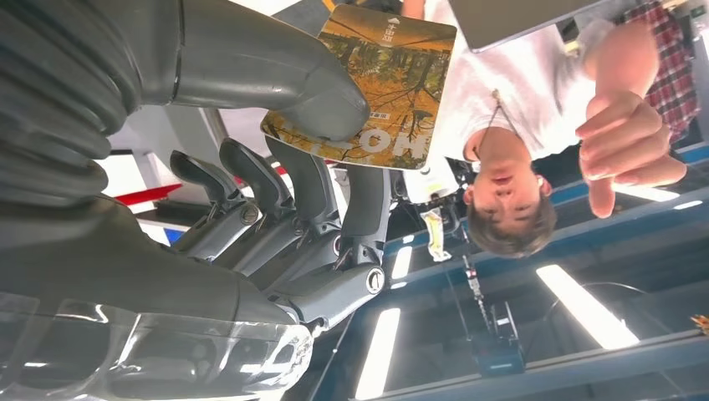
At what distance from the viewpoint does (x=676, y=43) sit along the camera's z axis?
170.1 centimetres

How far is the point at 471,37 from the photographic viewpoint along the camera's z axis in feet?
0.854

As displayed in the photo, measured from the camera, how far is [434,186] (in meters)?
2.006

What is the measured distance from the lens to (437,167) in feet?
6.495
